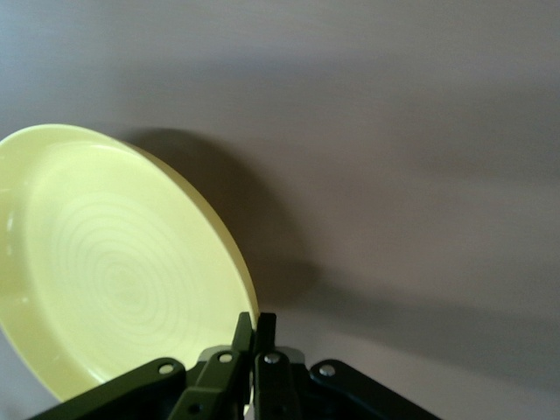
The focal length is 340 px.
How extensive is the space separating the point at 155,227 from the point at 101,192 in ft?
0.116

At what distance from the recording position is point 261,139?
15.3 cm

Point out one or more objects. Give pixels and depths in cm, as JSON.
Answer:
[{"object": "yellow plate", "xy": [123, 262], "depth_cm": 19.0}]

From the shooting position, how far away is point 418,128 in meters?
0.125

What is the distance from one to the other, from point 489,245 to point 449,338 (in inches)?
2.02

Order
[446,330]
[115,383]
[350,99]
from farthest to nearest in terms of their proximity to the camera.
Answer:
1. [446,330]
2. [350,99]
3. [115,383]

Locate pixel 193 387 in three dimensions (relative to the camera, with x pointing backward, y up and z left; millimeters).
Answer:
(-99, -52, 26)

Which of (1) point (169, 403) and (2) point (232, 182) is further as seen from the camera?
(2) point (232, 182)

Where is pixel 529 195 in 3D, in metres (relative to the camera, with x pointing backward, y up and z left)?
(-0.119, 0.006, -0.088)

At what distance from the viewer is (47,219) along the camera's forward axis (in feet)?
0.641

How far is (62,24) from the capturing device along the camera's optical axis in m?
0.174

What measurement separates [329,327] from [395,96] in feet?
0.396

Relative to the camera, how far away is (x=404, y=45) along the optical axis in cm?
11.7

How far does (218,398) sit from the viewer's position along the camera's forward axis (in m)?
0.091

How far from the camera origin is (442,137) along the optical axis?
123mm

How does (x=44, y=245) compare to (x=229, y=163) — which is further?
(x=44, y=245)

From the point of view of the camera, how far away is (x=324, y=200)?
0.153 meters

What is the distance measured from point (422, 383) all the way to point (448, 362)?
0.84 inches
